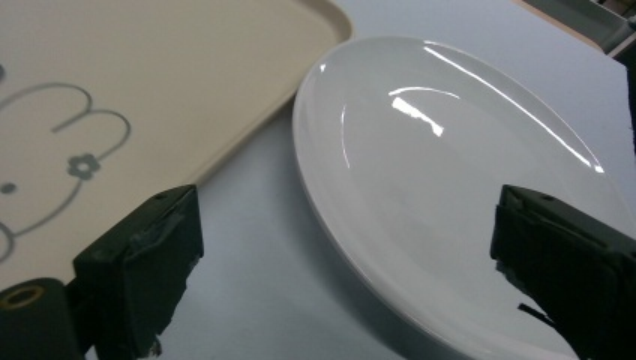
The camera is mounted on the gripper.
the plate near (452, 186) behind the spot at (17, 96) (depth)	4.5 cm
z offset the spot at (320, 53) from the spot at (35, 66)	6.3 cm
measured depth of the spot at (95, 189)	12.7 cm
